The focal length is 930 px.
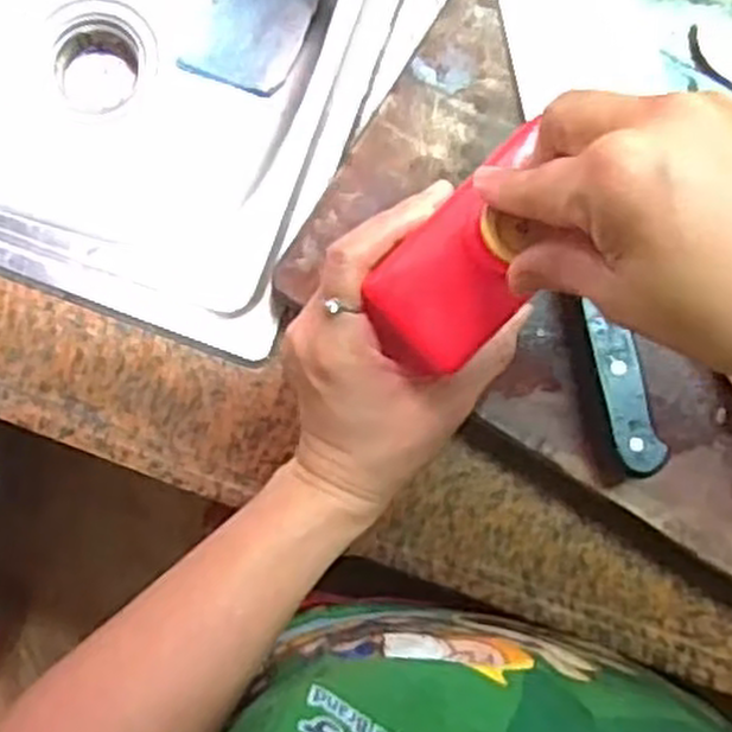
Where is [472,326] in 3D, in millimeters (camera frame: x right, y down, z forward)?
(42, -17, 386)

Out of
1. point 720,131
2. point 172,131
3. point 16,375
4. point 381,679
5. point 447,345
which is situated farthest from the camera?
point 172,131

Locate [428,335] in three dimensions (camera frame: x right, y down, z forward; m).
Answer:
(0.024, -0.013, 0.387)

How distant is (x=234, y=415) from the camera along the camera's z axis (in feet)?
1.811

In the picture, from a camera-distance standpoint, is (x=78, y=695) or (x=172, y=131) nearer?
(x=78, y=695)

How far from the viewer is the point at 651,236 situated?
267 millimetres

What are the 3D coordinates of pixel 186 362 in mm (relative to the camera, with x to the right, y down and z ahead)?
(-108, -2, 548)

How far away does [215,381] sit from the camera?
21.65 inches

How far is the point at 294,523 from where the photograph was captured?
416 mm

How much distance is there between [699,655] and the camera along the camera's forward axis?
0.571 m

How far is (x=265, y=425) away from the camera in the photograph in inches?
21.79

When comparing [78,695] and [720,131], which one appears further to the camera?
[78,695]

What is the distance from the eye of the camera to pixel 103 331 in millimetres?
543

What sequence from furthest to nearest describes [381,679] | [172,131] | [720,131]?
[172,131], [381,679], [720,131]

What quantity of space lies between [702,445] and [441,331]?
22.7 cm

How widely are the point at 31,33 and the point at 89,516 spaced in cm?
74.4

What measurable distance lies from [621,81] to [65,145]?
0.442 meters

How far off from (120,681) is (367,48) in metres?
0.395

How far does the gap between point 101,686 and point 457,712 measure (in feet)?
0.449

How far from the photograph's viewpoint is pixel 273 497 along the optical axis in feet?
1.410

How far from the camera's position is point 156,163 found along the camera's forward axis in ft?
2.504

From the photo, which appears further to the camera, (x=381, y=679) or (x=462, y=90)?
(x=462, y=90)

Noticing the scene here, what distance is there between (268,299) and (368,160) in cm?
10.2
